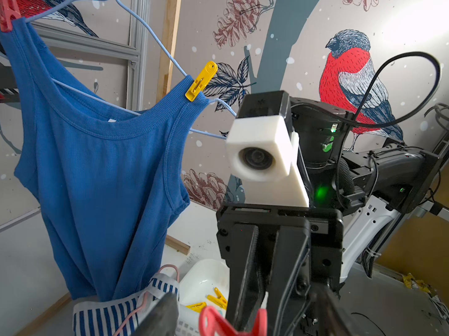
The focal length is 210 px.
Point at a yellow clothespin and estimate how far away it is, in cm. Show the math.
Location: (208, 71)
Endpoints: (188, 99), (215, 63)
Span in the image = √((215 − 188)² + (99 − 63)²) = 45 px
True span ≈ 5.6 cm
Distance from the camera = focal length × true span / span in the image = 210 × 5.6 / 45 = 26.1 cm
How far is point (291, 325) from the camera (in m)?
0.118
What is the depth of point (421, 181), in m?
0.380
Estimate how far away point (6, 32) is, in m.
0.256
